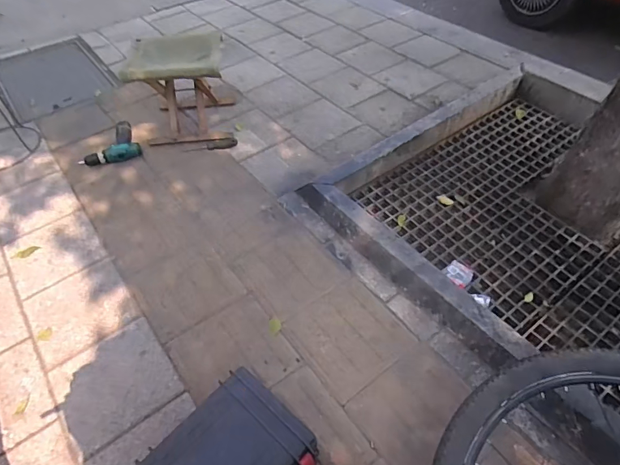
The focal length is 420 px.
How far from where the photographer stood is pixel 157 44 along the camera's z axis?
1387 mm

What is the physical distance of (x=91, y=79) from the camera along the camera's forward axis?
1.881 meters

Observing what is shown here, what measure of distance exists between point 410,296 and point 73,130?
4.409 ft

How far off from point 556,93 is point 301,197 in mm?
1059

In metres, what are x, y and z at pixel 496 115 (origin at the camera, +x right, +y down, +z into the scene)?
(0.730, -0.456, 1.623)

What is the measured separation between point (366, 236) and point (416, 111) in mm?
688

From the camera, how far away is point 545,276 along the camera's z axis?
1.168 m

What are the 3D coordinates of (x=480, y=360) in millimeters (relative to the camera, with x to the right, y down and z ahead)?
(393, 294, 958)

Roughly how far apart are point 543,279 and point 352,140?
756mm

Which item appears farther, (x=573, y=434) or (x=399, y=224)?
(x=399, y=224)

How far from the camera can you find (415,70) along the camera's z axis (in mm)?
1776

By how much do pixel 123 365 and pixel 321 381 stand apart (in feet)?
1.527

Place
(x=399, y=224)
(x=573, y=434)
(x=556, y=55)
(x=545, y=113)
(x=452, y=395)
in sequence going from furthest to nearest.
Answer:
(x=556, y=55)
(x=545, y=113)
(x=399, y=224)
(x=452, y=395)
(x=573, y=434)

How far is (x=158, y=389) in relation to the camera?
0.942 meters

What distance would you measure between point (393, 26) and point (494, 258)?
4.386 ft

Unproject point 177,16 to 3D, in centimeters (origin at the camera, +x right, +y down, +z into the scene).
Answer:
(-71.0, -116.1, 223.7)

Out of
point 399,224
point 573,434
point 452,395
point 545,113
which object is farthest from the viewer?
point 545,113

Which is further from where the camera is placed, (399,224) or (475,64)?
(475,64)

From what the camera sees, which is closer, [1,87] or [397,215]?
[397,215]

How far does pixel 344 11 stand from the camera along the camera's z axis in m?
2.144

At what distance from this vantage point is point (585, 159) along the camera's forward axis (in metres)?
1.118

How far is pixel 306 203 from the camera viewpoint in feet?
4.288

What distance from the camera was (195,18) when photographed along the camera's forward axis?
86.20 inches
